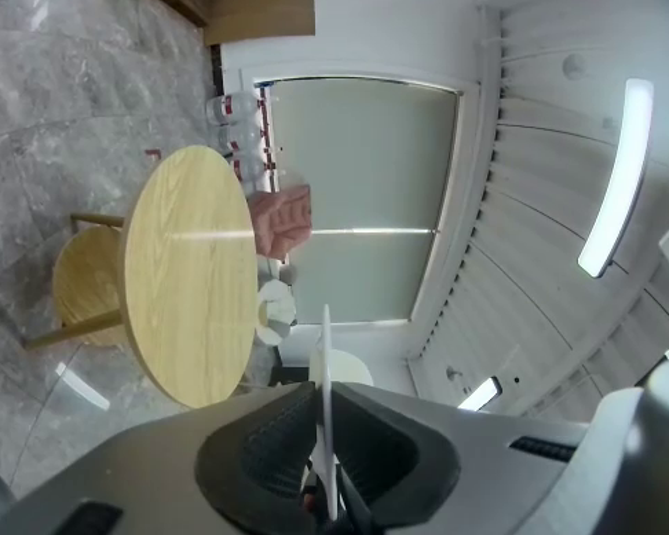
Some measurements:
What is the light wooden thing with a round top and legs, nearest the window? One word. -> Table
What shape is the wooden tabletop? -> The wooden tabletop is round.
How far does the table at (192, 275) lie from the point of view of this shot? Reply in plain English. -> As far as I can tell, the table at (192, 275) is 0.31 metres from the camera.
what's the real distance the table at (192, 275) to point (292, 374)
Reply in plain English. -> In the real scene, the table at (192, 275) and point (292, 374) are separated by 3.26 metres, point to point.
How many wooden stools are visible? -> There is one wooden stool.
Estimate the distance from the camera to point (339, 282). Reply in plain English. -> In camera coordinates, point (339, 282) has a depth of 2.92 metres.
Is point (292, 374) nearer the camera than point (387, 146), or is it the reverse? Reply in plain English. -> From the camera's viewpoint, the closer of point (292, 374) and point (387, 146) is point (387, 146).
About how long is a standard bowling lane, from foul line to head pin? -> About 60 feet (18 metres)
